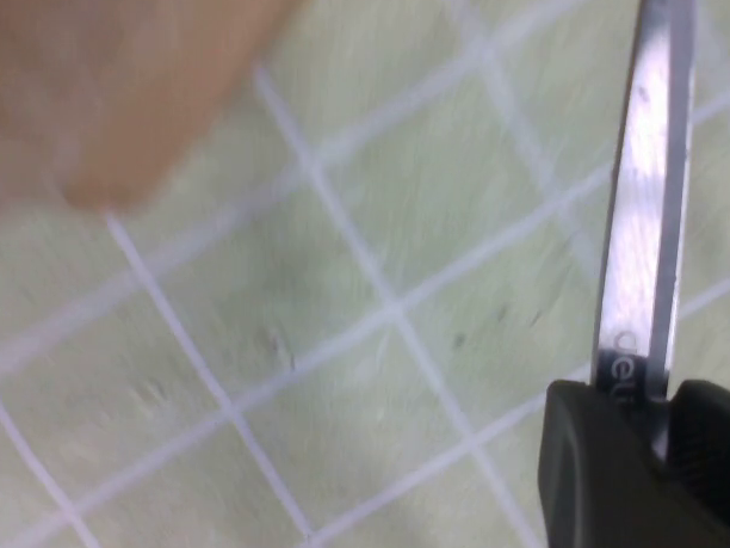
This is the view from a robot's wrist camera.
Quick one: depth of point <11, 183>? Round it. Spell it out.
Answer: Eighteen centimetres
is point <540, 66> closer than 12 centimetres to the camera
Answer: No
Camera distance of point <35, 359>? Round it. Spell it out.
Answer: Eighteen centimetres
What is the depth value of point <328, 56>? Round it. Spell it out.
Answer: Eighteen centimetres
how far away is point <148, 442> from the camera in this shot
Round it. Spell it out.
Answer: Nineteen centimetres
